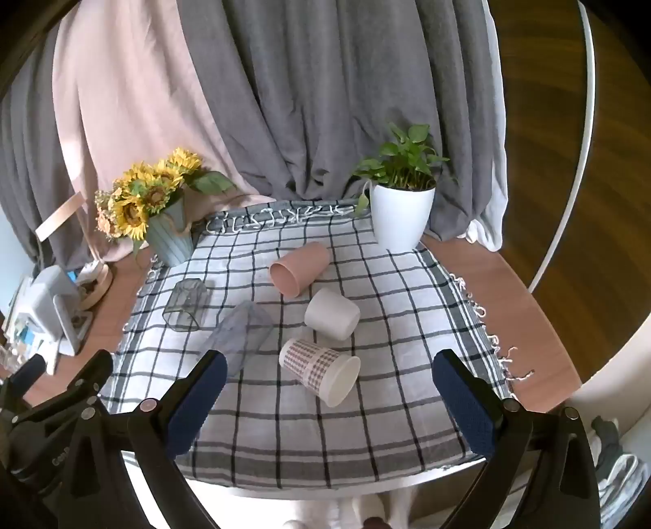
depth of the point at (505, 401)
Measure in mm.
61 millimetres.
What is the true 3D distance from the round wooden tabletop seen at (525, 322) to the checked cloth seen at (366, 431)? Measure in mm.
369 millimetres.
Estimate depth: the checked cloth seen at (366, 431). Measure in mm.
276 millimetres.
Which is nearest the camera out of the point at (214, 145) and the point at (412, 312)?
The point at (412, 312).
